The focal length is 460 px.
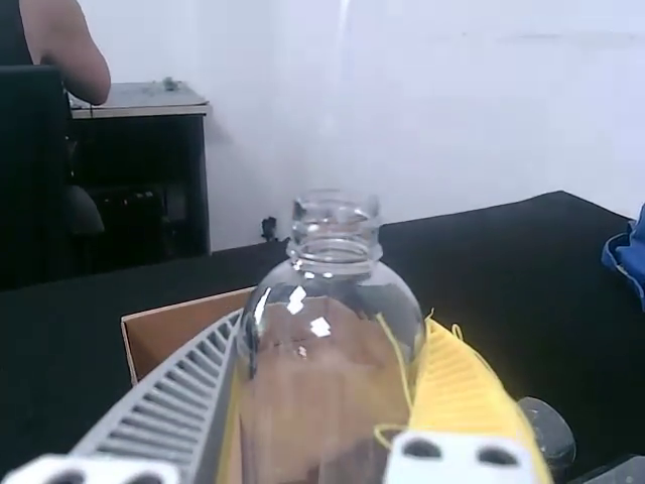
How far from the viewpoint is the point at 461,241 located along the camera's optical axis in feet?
1.813

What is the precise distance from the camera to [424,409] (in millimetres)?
95

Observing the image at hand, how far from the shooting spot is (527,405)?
0.860 ft

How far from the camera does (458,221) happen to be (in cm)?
60.8

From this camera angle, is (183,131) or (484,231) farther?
(183,131)

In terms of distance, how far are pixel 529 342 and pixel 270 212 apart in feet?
4.629

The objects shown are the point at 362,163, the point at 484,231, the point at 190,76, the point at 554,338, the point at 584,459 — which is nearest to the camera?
the point at 584,459

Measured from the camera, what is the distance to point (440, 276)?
47.6cm

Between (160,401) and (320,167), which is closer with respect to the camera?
(160,401)

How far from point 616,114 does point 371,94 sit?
22.10 inches

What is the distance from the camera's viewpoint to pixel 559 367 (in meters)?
0.355

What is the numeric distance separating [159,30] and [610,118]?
53.96 inches

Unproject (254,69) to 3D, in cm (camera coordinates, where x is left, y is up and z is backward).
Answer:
(18.8, 55.4, -152.0)

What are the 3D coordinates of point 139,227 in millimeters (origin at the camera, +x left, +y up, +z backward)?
(605, 33, -1618)

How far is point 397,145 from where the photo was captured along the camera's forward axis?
102.0 cm

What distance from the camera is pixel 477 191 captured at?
83.6 cm

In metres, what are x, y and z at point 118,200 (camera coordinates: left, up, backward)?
(0.655, 0.124, -1.561)

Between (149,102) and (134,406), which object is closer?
(134,406)

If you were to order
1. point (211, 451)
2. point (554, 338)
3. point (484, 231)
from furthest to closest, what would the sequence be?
point (484, 231)
point (554, 338)
point (211, 451)

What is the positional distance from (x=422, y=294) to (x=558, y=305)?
12.6 cm

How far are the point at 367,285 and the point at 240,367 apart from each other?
36mm

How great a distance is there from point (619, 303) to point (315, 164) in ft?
3.379

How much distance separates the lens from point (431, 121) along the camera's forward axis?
90.7 centimetres
